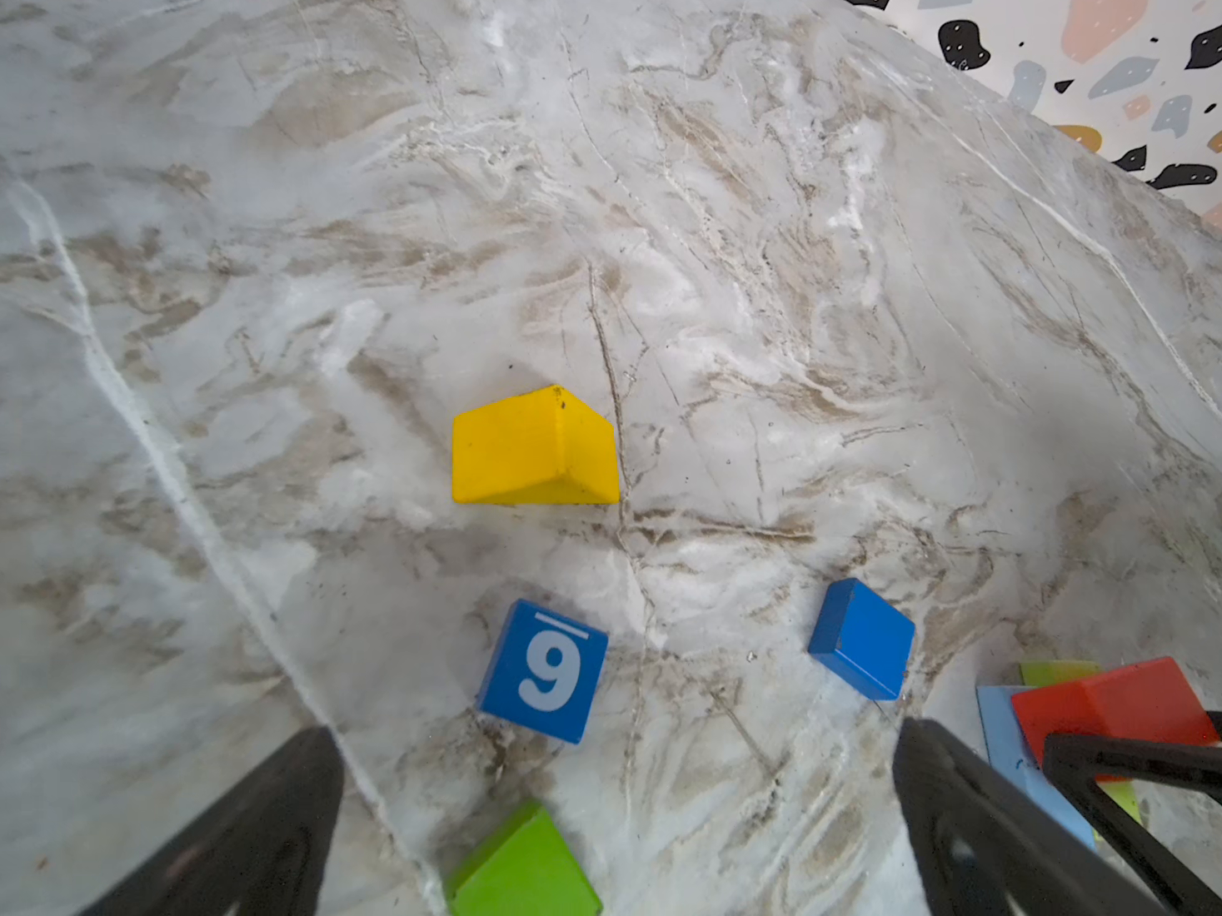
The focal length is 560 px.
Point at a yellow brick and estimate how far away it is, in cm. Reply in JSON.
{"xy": [535, 445], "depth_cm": 17.4}
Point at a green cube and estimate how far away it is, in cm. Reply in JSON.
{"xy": [518, 876], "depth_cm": 14.3}
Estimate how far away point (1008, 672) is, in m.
0.243
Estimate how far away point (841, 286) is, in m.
0.288
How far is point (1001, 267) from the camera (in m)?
0.349
